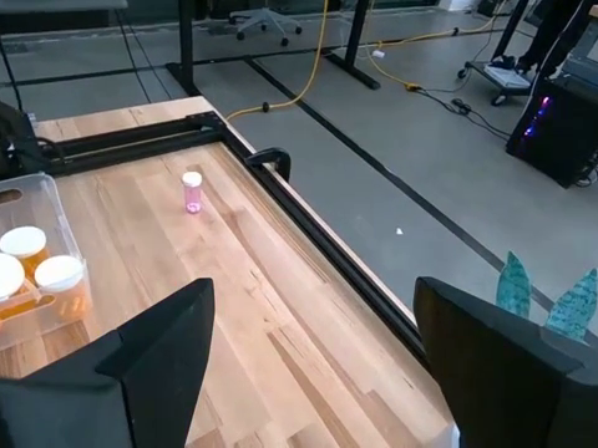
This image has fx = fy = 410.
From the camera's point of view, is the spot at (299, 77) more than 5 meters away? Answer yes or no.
No.
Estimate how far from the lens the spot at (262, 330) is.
About 0.49 meters.
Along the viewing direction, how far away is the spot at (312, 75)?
About 3.31 meters.
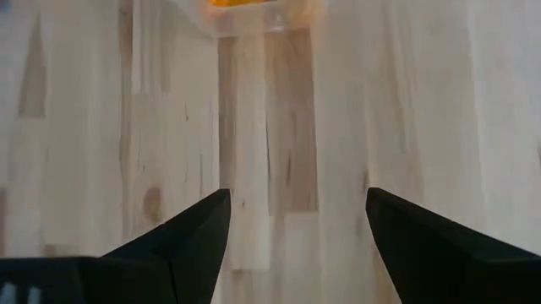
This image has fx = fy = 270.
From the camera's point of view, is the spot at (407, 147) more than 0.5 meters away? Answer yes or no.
No.
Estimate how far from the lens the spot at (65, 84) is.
About 0.27 meters.
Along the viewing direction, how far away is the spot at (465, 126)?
About 0.23 meters.
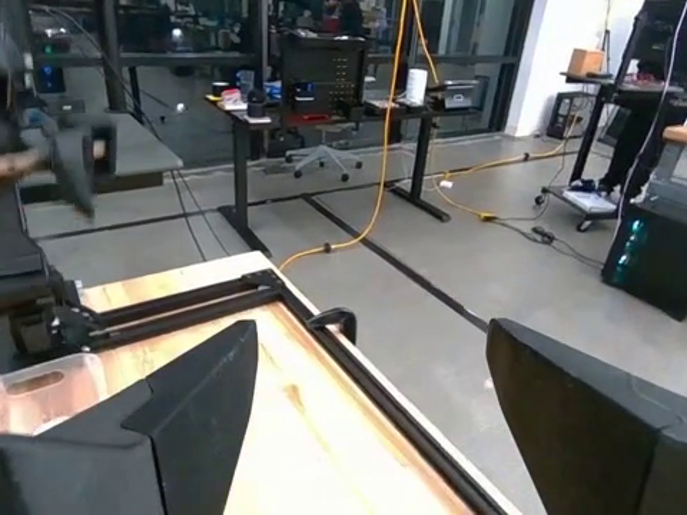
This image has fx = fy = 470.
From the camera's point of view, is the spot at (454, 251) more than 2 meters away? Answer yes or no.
Yes.
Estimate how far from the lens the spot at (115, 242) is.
About 2.76 meters.
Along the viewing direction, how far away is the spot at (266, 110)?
About 2.56 meters.
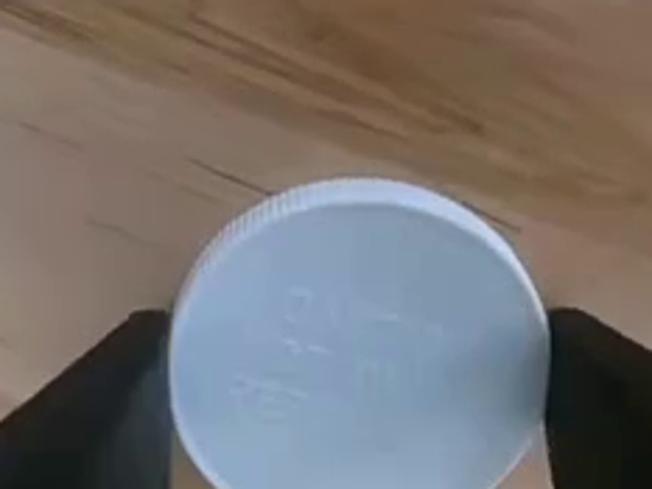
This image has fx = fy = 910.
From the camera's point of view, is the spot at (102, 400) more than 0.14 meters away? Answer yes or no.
No.
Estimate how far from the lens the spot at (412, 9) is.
About 0.10 meters.
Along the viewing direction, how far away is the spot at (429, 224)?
About 0.10 meters.
